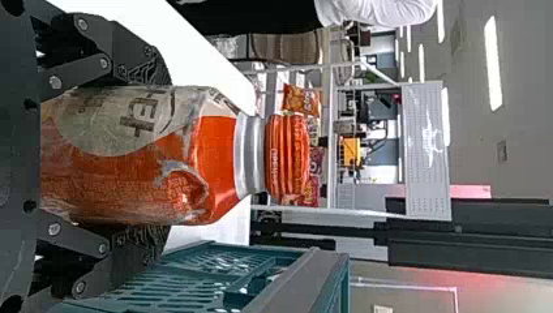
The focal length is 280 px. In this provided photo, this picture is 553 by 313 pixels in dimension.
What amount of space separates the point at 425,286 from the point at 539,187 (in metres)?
2.023

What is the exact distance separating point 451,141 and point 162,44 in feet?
19.322

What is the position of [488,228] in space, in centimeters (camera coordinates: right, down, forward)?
(92.7, 32.2, 122.5)

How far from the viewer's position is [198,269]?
0.334 meters

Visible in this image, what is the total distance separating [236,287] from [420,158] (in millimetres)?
1344

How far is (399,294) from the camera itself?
6.357 ft

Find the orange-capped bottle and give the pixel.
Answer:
(215, 153)

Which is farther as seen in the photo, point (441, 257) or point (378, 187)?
point (378, 187)

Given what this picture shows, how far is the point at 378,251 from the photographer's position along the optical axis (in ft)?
6.683

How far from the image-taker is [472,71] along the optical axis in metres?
4.453

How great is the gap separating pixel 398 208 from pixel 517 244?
48.2 cm

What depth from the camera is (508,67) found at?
349.0 cm

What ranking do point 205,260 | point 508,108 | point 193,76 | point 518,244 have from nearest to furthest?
1. point 205,260
2. point 193,76
3. point 518,244
4. point 508,108

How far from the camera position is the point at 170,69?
0.436 meters

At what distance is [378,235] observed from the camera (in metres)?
1.335

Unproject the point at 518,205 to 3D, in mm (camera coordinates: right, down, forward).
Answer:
(1119, 232, 1294)

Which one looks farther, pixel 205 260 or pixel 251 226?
pixel 251 226

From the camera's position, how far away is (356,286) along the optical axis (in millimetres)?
2032
